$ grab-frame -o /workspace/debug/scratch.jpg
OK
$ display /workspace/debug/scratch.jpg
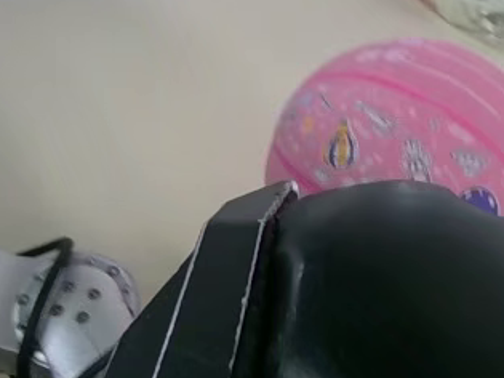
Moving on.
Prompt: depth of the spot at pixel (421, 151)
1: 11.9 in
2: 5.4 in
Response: 1

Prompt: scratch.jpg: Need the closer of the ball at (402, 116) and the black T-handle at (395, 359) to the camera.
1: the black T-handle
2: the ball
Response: 1

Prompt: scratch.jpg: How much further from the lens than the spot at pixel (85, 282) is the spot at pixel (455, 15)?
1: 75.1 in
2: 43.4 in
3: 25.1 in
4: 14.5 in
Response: 4

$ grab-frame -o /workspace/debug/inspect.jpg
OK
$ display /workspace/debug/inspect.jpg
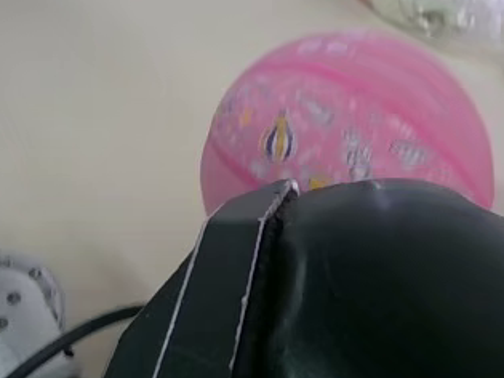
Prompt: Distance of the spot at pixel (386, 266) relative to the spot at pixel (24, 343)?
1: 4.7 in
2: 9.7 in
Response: 2

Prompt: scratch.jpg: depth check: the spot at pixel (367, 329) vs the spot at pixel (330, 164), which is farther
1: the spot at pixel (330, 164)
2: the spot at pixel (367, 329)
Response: 1

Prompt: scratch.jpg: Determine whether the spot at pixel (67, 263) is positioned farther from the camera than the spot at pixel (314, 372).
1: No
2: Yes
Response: 2

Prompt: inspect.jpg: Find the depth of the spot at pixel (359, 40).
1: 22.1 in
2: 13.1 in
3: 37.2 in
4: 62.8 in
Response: 2

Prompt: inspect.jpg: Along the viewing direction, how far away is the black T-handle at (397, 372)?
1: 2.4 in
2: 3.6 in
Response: 1

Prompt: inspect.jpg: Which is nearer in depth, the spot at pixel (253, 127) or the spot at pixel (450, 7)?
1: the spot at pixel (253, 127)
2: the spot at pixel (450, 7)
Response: 1

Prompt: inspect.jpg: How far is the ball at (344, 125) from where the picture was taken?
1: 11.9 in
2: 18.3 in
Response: 1

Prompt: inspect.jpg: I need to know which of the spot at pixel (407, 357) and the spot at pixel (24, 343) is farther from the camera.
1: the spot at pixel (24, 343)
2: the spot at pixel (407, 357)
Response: 1

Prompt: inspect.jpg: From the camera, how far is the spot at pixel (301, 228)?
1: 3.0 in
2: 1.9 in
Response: 1

